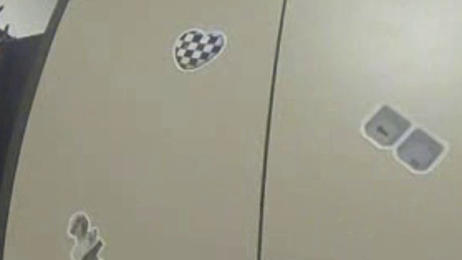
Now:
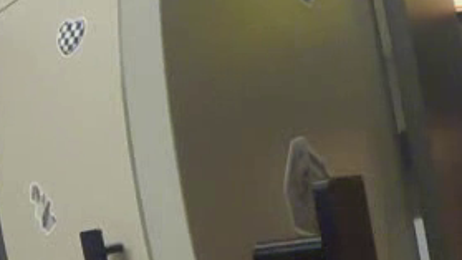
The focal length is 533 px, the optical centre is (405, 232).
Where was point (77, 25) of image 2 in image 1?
[209, 39]
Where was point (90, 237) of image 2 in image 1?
out of view
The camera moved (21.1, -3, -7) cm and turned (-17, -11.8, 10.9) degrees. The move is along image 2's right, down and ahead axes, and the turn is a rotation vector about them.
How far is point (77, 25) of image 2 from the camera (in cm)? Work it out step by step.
Same point in image 1: (209, 39)
Lens distortion: too large to triangulate
Depth by eye ≈ 43.7 cm
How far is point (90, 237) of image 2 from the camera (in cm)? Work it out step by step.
Same point in image 1: out of view, so can't triangulate
Depth by eye ≈ 41.2 cm
